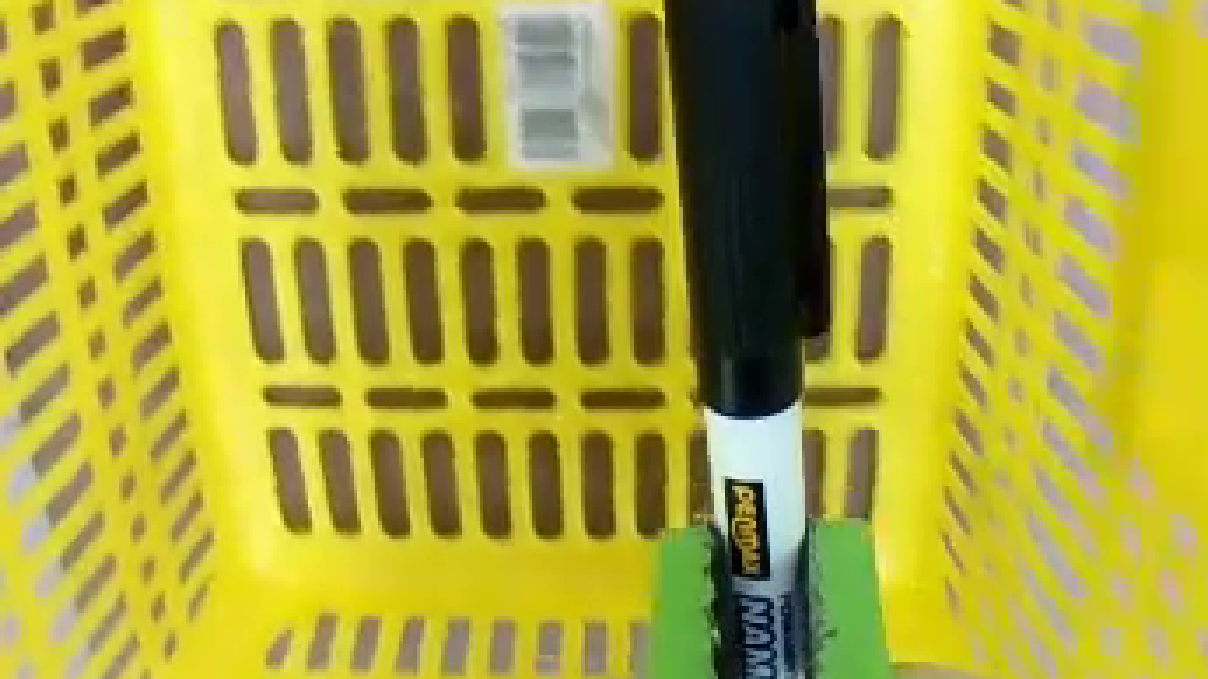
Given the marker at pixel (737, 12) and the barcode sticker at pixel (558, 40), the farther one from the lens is the barcode sticker.
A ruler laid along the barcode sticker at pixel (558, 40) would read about 3.8 cm.
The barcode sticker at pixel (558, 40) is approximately 2.5 cm in width.
